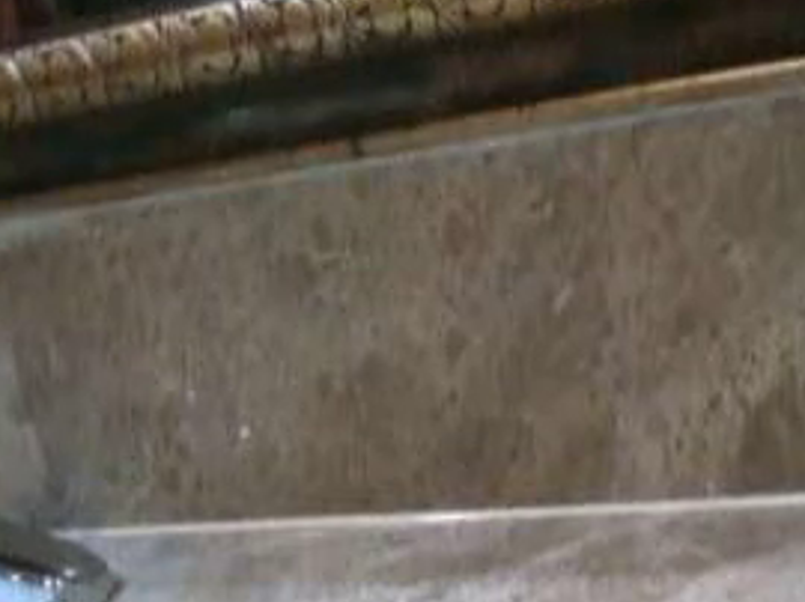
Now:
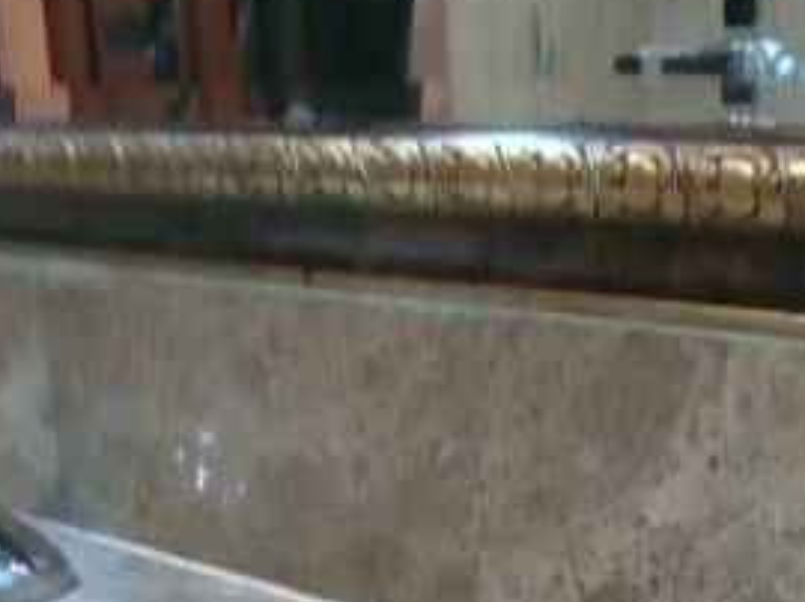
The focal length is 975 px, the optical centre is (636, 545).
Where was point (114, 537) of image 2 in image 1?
[135, 525]
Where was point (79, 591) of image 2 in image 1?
[129, 589]
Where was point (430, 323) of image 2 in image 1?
[529, 156]
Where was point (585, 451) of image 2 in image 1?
[737, 250]
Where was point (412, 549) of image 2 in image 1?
[531, 421]
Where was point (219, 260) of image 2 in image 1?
[234, 157]
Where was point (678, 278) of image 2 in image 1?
out of view
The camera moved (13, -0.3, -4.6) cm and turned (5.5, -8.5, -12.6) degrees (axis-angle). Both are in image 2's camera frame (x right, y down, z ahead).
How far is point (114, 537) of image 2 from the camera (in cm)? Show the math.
Match in image 1: (135, 525)
Lens distortion: small
With the camera's turn undone = (135, 525) rotated by (-5.5, 8.5, 12.6) degrees = (311, 530)
Disparity in x = 311 - 114 = 197 px
Pixels from centre = 311 - 636 = -325 px
Depth = (focal length * move right - pixels from centre * move ahead) / disparity = (975 * 13 - (-325) * (-4.6)) / 197 = (12675 - 1495) / 197 = 11180 / 197 = 56.8 cm
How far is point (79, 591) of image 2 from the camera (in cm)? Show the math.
Match in image 1: (129, 589)
Lens distortion: small, but non-square pixels can throw off triangulation
Estimated depth ~ 51.7 cm
